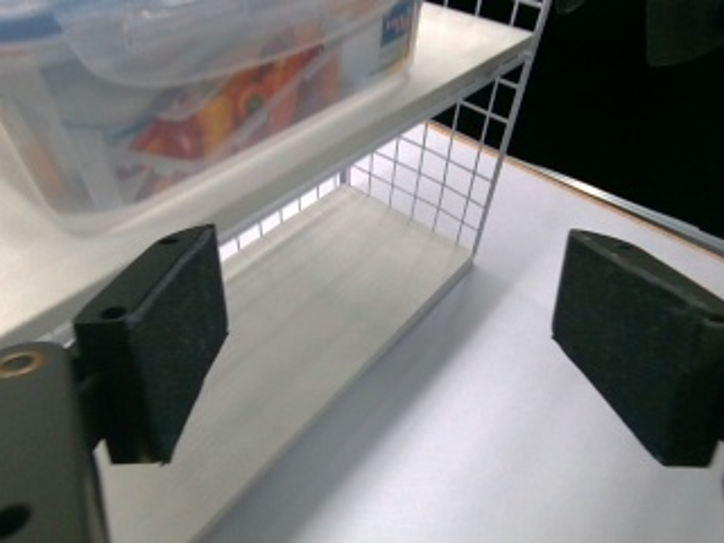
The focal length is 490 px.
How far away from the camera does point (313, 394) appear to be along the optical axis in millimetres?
329

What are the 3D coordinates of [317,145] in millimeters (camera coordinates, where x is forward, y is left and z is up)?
(197, 18, 50)

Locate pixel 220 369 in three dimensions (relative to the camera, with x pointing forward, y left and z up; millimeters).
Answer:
(338, 98, -68)

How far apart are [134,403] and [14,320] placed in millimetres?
81

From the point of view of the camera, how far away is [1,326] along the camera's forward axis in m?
0.127

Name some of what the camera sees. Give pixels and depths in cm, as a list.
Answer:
- large box (159, 102): 14.2 cm

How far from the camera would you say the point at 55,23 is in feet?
0.360

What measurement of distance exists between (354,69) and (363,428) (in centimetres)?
22.6

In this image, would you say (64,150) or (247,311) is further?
(247,311)

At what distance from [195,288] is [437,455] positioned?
0.877 feet

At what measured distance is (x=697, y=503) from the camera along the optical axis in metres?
0.308

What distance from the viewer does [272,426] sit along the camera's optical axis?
1.023 feet

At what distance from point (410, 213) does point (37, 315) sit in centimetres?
38.7

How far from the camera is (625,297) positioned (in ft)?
0.294

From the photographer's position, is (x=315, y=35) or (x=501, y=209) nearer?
(x=315, y=35)

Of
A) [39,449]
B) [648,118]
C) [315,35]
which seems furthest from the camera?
[648,118]

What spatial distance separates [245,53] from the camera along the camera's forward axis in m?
0.156

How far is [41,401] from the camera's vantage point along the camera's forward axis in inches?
2.38
